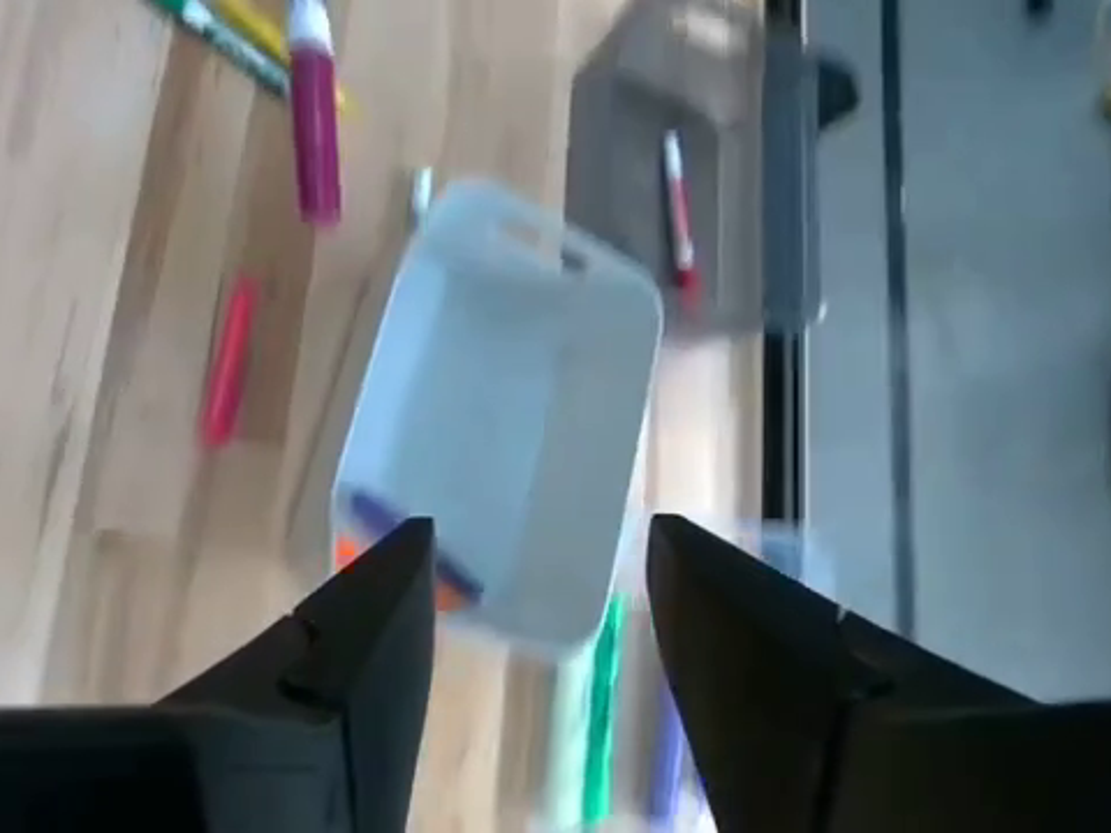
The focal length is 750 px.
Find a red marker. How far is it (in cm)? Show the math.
Pixel: (230, 338)
Edge pixels: (215, 448), (242, 277)
Apparent size = sqrt((242 - 215)^2 + (448 - 277)^2) = 173 px
Real size: about 8.8 cm
Depth = focal length * real size / apparent size = 750 * 8.8 / 173 = 38.2 cm
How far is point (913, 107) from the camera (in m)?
2.133
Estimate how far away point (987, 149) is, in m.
2.246
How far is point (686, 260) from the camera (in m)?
0.489
